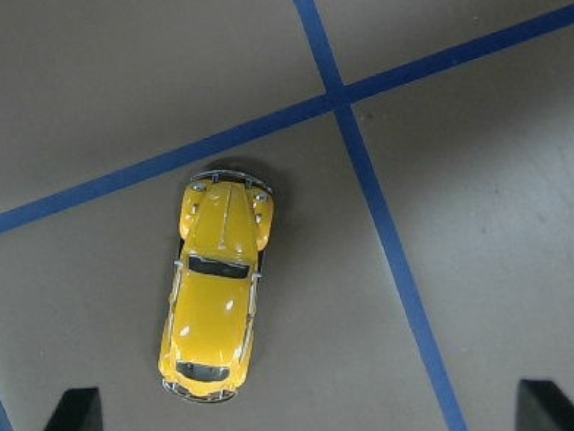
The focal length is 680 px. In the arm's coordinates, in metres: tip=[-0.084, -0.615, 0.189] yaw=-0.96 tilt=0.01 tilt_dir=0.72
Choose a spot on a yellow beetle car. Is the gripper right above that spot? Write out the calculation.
Yellow beetle car: at (226, 216)
Going straight down, the gripper lands at: (276, 236)
Offset right in the image ≈ -0.025 m
Offset up in the image ≈ 0.015 m
Image right, in the arm's axes = (cos(yaw), sin(yaw)) = (cos(-0.96), sin(-0.96)) = (0.574, -0.819)
Image up, in the arm's axes = (-sin(yaw), cos(yaw)) = (0.819, 0.574)
Move = offset right × image right + offset up × image up = -0.025 × (0.574, -0.819) + 0.015 × (0.819, 0.574) = (-0.002, 0.029) m
New position = tip + move = (-0.084, -0.615) + (-0.002, 0.029) = (-0.086, -0.586) m
Length of the move = √((-0.002)² + 0.029²) = 0.029 m
Lined up (within 0.02 m)? 0.029 ≥ 0.02, so no
